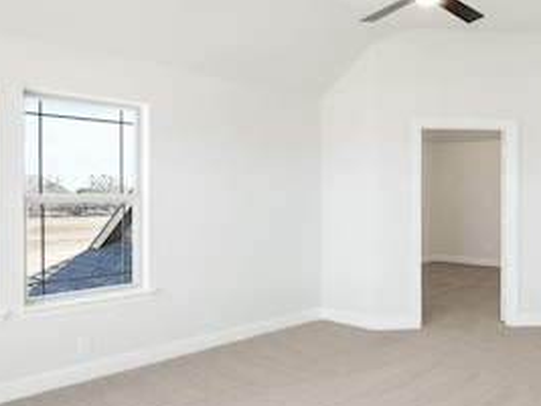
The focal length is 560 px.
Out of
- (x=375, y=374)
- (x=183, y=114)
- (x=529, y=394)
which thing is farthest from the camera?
(x=183, y=114)

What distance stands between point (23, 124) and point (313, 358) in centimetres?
271

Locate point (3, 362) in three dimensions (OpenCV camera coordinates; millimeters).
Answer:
(-1689, 1037, 4018)

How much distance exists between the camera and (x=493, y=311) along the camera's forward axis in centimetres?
583

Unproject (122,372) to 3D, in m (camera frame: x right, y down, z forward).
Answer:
(-1.06, 1.27, 4.48)

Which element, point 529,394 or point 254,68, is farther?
point 254,68

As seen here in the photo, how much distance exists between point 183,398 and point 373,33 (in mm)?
3543

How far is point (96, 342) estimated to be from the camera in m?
4.41

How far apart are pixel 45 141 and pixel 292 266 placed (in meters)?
2.50

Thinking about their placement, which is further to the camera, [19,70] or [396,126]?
[396,126]

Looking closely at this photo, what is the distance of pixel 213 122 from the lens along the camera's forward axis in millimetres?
5065

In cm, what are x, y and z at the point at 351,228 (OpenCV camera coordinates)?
(86, 26, 564)

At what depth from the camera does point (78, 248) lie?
14.9 ft

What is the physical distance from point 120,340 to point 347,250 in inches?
90.5

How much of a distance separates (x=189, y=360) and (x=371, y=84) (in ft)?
9.80

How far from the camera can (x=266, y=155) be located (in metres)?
5.44

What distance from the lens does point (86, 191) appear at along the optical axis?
4.54 metres

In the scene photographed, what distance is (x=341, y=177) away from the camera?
5748 millimetres

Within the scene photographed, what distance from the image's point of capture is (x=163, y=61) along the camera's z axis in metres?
4.68

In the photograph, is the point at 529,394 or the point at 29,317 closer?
the point at 529,394

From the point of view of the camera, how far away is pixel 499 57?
5217 mm

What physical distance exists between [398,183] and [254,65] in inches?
68.5

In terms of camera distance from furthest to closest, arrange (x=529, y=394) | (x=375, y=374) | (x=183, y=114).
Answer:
(x=183, y=114) > (x=375, y=374) > (x=529, y=394)
